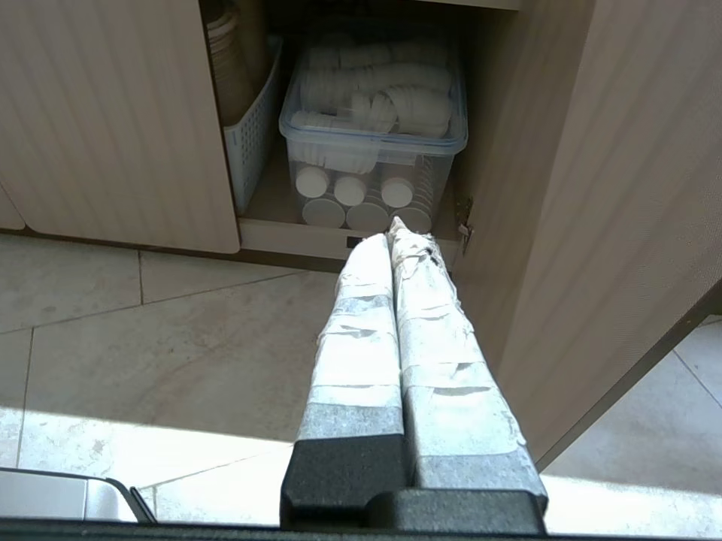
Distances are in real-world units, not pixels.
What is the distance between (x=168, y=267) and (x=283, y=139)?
36.0 cm

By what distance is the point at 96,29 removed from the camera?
1.981 feet

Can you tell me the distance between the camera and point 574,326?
448 millimetres

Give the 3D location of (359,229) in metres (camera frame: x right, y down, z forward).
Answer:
(-0.004, -0.077, 0.912)

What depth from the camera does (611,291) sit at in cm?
38.9

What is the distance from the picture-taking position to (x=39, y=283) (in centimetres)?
90.3

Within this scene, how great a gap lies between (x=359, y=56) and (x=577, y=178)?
2.059ft

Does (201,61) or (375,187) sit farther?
(375,187)

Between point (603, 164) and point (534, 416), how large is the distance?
27.9 cm

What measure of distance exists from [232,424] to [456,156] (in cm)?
62.6

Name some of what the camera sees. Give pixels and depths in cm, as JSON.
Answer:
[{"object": "open door", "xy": [619, 188], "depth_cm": 38.0}, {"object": "white slatted basket", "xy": [251, 135], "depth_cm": 86.5}]

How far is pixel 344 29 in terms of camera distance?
1.00 metres

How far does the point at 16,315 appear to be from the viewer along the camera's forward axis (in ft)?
2.80

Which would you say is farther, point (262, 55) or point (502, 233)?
point (262, 55)

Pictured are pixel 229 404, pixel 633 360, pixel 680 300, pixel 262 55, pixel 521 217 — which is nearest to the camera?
pixel 680 300

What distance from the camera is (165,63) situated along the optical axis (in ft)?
2.08

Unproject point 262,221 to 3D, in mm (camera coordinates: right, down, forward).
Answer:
(-182, -90, 890)

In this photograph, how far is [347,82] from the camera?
890mm
